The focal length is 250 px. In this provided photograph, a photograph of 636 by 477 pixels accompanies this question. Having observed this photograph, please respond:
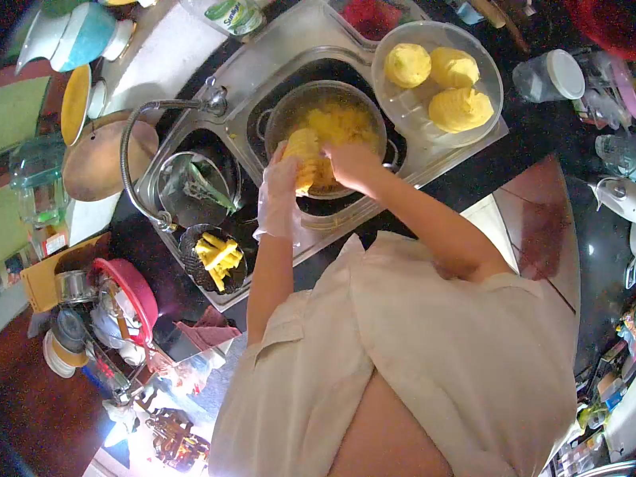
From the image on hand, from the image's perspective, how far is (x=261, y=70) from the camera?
425 millimetres

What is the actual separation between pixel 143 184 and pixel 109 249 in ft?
1.175

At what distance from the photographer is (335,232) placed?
0.511 meters

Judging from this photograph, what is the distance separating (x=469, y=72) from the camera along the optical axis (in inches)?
9.74

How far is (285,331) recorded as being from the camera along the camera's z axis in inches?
9.54

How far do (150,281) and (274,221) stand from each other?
0.648 meters

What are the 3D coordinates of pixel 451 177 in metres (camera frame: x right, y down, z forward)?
(0.254, -0.119, 0.410)

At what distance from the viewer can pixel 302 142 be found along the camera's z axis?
18.59 inches

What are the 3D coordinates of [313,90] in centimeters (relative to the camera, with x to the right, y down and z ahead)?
(-1.4, -32.5, 46.9)

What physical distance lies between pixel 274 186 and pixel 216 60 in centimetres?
34.6

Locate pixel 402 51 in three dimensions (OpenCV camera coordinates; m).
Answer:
(0.118, -0.273, 0.262)

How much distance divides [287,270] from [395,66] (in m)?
0.373

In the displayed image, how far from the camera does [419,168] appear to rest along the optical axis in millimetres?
427

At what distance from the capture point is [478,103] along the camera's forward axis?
24.1 cm

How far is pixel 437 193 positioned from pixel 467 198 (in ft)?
0.215

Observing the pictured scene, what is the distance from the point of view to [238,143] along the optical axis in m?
0.499

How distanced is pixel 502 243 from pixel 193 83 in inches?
60.34

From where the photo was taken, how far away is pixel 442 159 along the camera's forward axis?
0.405 m
